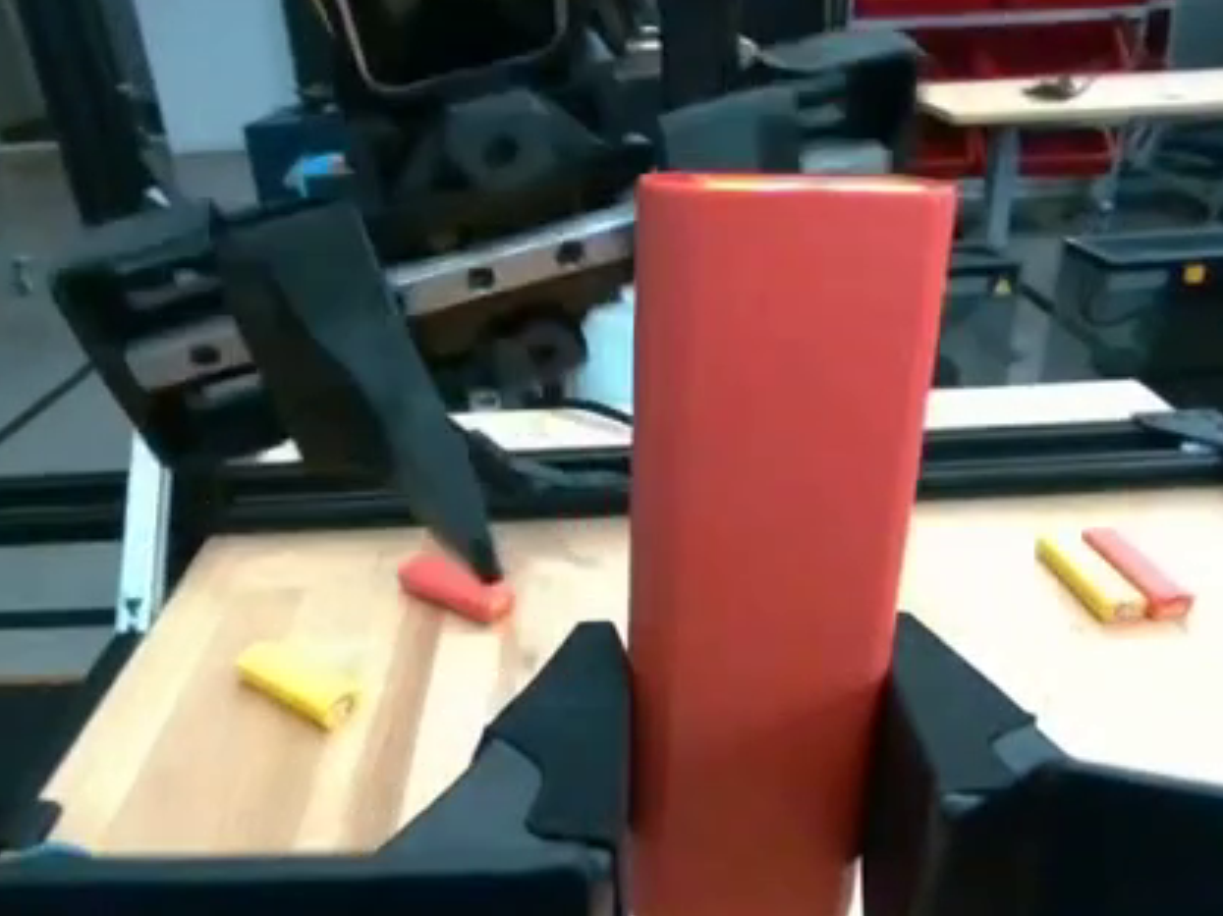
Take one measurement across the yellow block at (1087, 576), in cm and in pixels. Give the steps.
Actual size ≈ 6.9 cm
Opposite edges: (1049, 538), (1132, 621)
Size in the image = √((1132 − 1049)² + (621 − 538)²) = 117 px
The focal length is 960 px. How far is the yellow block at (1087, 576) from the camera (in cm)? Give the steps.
Depth = focal length × actual size / size in the image = 960 × 6.9 / 117 = 56.6 cm
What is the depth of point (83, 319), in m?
0.19
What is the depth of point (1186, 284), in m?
2.16
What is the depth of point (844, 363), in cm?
7.8
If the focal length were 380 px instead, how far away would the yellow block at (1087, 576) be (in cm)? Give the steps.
Depth = focal length × actual size / size in the image = 380 × 6.9 / 117 = 22.4 cm
